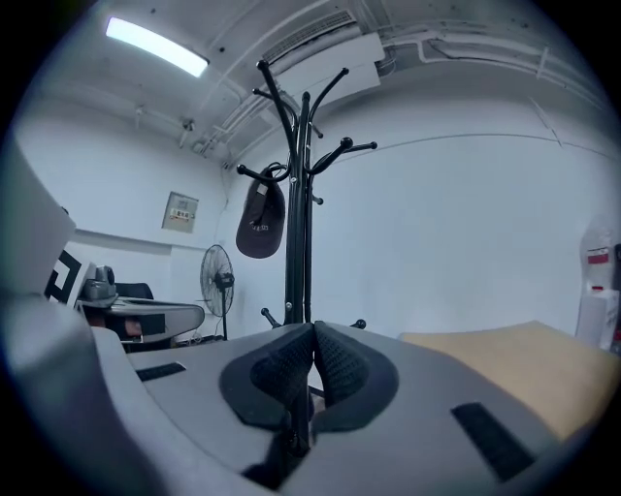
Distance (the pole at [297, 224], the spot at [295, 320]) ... 0.18 metres.
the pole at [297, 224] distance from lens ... 0.29 metres.
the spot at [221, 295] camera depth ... 1.74 metres.
